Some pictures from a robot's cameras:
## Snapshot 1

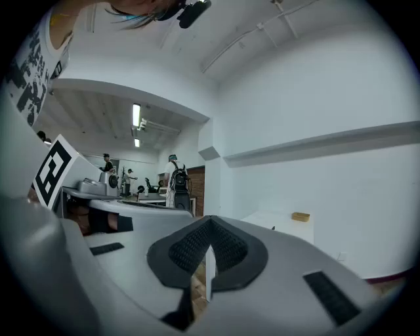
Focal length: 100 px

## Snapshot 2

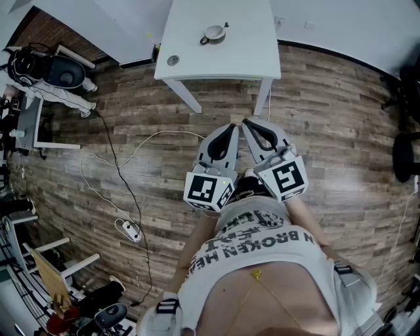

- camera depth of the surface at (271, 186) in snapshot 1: 1.1 m
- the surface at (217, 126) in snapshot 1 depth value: 1.6 m
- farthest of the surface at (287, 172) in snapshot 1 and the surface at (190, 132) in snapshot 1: The surface at (190, 132) in snapshot 1
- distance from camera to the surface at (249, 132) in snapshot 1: 1.2 m
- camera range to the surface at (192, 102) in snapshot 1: 1.4 m
